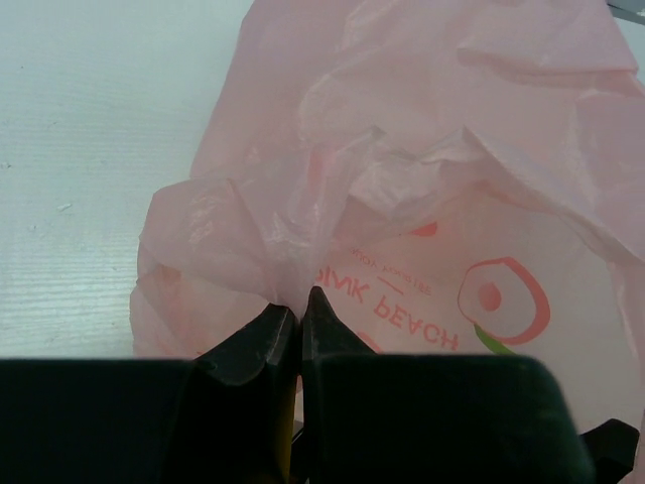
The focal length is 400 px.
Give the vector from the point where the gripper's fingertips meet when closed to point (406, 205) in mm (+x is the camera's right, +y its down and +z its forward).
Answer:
(56, -42, 90)

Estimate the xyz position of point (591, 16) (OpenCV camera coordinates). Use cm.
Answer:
(19.3, -16.6, 28.2)

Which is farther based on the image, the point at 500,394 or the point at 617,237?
the point at 617,237

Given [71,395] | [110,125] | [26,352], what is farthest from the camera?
[110,125]

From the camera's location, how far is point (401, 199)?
236 mm

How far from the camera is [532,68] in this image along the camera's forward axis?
10.74 inches

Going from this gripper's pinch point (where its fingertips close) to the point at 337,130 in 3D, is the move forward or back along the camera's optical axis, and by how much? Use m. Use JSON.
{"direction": "forward", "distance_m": 0.085}

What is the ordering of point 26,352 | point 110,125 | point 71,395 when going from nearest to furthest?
point 71,395 → point 26,352 → point 110,125

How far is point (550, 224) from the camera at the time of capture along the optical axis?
0.273 metres

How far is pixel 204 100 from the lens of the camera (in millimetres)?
296

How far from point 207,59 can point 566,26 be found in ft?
0.878

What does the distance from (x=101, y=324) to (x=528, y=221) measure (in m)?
0.292

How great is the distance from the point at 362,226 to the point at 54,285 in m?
0.194

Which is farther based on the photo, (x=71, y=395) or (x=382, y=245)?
(x=382, y=245)

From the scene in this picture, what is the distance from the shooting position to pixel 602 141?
28.6 cm

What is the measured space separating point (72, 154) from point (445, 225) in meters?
0.254

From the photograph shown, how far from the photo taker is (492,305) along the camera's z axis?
0.873ft

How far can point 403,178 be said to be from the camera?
0.786 feet

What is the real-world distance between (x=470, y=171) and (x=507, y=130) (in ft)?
0.158

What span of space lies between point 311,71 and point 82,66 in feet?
0.546

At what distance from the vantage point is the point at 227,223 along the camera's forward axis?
16.4 cm

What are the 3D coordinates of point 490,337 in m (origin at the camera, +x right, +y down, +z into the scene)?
(0.112, 0.062, 0.263)

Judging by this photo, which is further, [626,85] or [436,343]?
[626,85]

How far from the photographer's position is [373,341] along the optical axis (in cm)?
23.3

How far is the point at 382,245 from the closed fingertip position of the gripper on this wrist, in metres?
0.112

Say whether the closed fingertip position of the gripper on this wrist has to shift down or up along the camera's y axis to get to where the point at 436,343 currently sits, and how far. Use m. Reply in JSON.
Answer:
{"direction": "down", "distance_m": 0.044}

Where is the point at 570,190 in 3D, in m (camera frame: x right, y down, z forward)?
(0.175, -0.040, 0.276)
